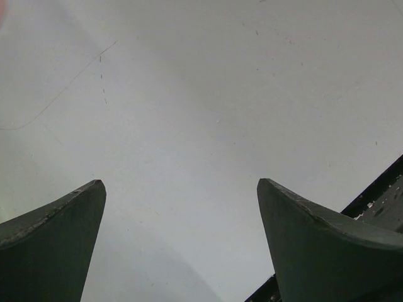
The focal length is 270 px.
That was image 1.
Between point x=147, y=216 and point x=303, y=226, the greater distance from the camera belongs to point x=147, y=216.
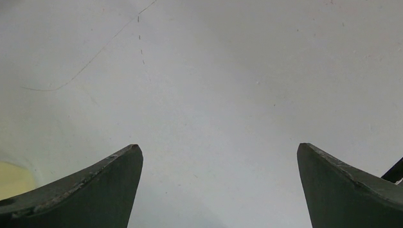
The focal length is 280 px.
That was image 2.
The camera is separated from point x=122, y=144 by 11.7 inches.
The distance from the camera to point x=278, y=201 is 11.6 inches.
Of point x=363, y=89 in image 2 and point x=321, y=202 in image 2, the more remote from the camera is point x=363, y=89 in image 2.
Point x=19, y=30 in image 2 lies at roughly 11.8 inches from the camera.
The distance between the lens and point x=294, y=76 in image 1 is 12.4 inches.
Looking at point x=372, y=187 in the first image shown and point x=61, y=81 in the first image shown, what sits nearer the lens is point x=61, y=81 in the first image shown.
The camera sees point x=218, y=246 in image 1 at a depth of 11.8 inches.
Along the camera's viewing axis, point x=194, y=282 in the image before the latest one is 11.6 inches out.
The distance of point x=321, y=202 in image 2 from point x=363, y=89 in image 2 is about 9.4 inches.
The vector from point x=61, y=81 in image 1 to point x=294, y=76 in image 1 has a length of 10.1 inches.
